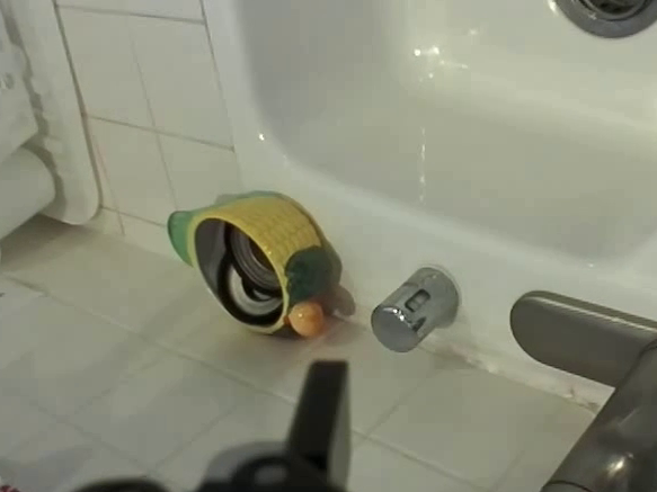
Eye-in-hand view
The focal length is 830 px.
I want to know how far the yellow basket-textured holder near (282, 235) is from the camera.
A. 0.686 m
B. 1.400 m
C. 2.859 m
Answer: A
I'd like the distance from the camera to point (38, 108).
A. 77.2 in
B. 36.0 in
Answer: B
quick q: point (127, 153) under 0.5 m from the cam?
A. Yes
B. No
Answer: B
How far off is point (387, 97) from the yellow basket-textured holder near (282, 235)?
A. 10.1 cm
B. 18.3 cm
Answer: B
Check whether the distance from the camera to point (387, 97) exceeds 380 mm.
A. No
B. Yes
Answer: B
